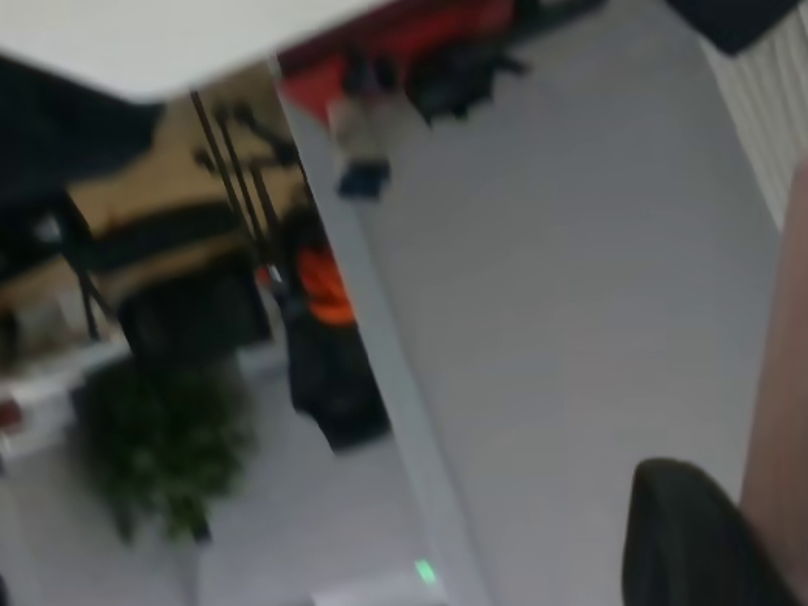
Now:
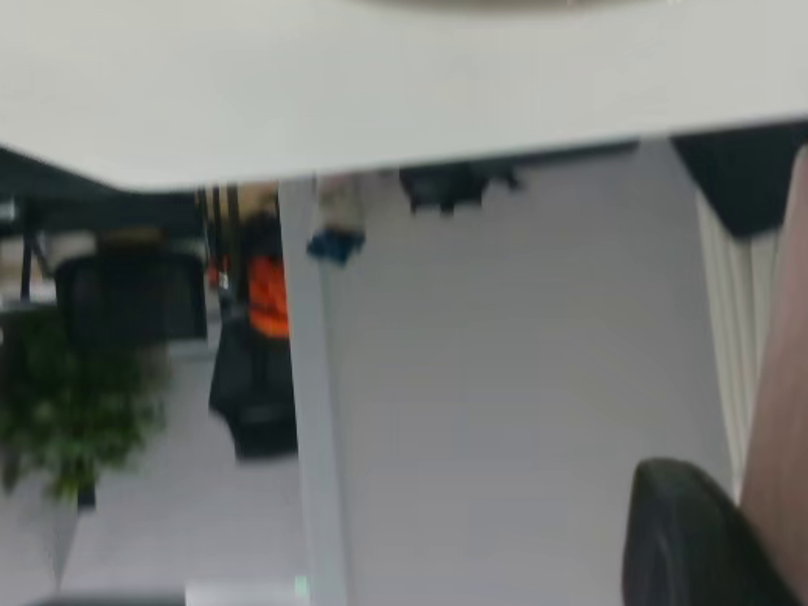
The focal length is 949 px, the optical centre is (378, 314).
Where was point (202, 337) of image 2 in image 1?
[269, 342]
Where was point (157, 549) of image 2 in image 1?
[280, 564]
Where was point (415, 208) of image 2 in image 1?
[430, 122]
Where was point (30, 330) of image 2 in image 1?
[109, 384]
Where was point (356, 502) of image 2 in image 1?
[446, 424]
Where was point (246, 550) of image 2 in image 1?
[364, 544]
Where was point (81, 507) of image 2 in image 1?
[199, 542]
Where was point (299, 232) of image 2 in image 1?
[326, 181]
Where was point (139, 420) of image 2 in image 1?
[231, 445]
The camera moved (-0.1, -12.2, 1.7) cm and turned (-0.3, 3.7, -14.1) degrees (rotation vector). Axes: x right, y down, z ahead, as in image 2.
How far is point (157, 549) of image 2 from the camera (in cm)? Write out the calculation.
Match in image 1: (280, 564)
Lens distortion: small
Without the rotation = (280, 564) rotated by (0.3, -3.7, 14.1) degrees = (160, 522)
Parallax in y = 522 - 549 = -27 px
Pixels from centre = 522 - 314 = 208 px
Depth = (focal length · move down - pixels from centre · move ahead) / parallax = (949 · (-12.2) - 208 · 1.7) / (-27) = (-11577.8 - 353.6) / (-27) = -11931.4 / (-27) = 441.9 cm
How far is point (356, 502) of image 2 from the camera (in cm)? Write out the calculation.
Match in image 1: (446, 424)
Lens distortion: small
Without the rotation = (446, 424) rotated by (0.3, -3.7, 14.1) degrees = (357, 425)
Parallax in y = 425 - 502 = -77 px
Pixels from centre = 425 - 314 = 111 px
Depth = (focal length · move down - pixels from centre · move ahead) / parallax = (949 · (-12.2) - 111 · 1.7) / (-77) = (-11577.8 - 188.7) / (-77) = -11766.5 / (-77) = 152.8 cm
